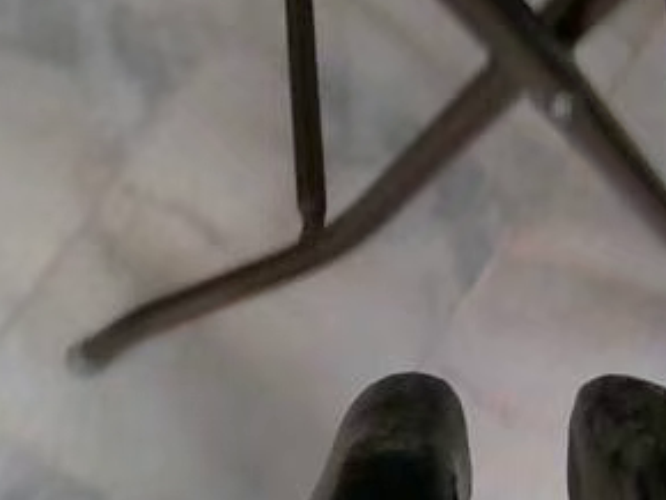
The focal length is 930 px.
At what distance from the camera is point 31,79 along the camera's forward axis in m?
0.803

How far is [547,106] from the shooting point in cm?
36.9

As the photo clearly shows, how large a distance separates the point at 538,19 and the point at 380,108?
402 millimetres

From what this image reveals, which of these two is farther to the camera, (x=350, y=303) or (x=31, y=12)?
(x=31, y=12)

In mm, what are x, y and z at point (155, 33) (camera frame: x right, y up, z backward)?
(-139, 171, -798)

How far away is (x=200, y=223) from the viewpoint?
0.733 metres

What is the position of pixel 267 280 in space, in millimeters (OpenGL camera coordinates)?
(-38, -20, -574)

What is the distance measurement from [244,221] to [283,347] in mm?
104

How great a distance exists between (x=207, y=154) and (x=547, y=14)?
0.438 m

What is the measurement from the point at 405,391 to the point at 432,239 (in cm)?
61.5

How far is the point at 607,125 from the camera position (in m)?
0.394

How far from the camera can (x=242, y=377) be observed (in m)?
0.688

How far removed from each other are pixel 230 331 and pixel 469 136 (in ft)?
1.068

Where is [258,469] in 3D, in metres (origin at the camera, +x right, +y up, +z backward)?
(-0.052, -0.156, -0.664)

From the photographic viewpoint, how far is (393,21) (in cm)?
76.5

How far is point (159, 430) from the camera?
0.684m

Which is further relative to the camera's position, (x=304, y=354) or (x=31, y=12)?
(x=31, y=12)

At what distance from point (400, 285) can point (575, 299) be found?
0.129 m

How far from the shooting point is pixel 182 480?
2.196ft

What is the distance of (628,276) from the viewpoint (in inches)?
26.38
